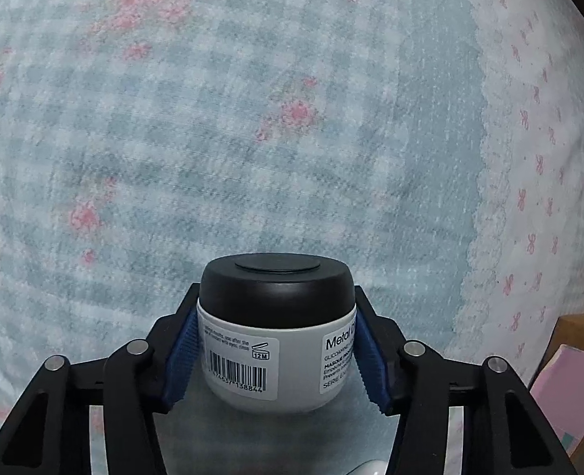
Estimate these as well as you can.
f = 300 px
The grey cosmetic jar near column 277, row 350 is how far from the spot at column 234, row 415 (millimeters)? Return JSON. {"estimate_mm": 76}
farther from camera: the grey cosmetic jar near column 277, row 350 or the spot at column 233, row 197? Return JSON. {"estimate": "spot at column 233, row 197"}
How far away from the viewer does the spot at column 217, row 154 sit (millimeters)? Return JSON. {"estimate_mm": 110}
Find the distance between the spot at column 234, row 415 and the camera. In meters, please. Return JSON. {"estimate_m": 0.126}
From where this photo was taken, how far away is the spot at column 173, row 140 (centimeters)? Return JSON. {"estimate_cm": 10.5}
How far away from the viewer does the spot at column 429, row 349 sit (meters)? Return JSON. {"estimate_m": 0.076}
